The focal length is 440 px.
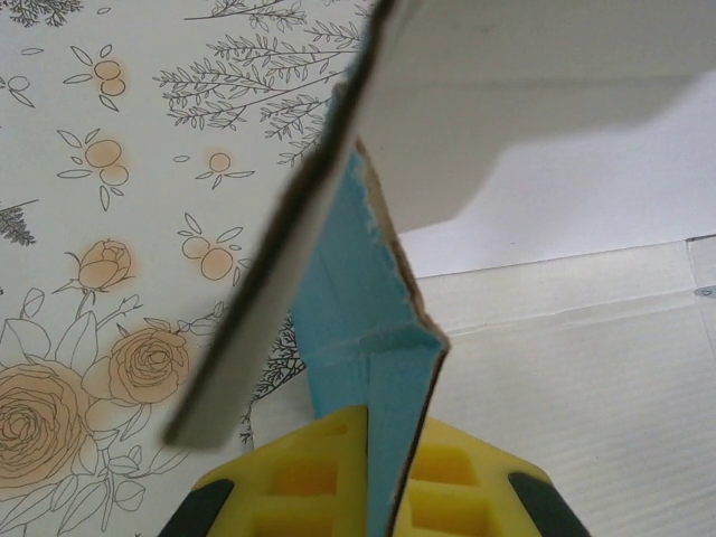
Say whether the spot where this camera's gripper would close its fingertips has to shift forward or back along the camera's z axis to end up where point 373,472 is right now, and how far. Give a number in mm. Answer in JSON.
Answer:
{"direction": "back", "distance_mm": 29}

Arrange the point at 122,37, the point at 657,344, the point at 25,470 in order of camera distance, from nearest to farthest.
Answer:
1. the point at 25,470
2. the point at 122,37
3. the point at 657,344

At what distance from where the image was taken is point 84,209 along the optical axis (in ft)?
0.525

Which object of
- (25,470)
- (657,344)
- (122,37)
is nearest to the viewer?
(25,470)

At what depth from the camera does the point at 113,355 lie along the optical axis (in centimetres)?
15.1

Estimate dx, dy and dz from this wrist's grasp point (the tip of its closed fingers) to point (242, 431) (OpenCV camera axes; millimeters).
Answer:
(-44, 23, 60)

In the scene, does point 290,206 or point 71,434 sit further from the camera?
point 290,206

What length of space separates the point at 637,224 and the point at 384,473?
0.210 m

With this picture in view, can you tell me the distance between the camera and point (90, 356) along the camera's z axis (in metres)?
0.149

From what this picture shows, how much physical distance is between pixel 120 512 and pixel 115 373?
45 mm

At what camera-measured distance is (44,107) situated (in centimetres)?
16.6

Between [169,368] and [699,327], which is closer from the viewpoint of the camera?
[169,368]

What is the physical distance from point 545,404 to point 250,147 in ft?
0.537

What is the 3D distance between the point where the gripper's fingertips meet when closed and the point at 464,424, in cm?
9.2

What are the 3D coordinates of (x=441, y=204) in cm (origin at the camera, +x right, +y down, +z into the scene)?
(3.4, -2.8, 18.9)

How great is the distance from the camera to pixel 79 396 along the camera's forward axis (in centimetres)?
14.5

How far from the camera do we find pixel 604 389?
0.190 metres

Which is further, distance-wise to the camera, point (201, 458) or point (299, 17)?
point (299, 17)

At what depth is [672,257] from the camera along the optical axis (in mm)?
216

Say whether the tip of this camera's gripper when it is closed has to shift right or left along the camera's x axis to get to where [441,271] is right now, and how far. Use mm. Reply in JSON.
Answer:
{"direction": "right", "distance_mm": 32}

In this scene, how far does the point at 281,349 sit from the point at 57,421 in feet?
0.250

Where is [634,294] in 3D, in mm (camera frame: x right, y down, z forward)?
(130, 12, 206)

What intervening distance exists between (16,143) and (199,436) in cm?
12.8

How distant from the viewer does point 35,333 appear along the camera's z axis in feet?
0.482

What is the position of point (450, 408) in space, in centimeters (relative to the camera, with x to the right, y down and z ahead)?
(3.5, 5.5, 17.2)

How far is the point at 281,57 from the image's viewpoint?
0.194 meters

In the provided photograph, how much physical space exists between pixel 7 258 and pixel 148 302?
0.162 feet
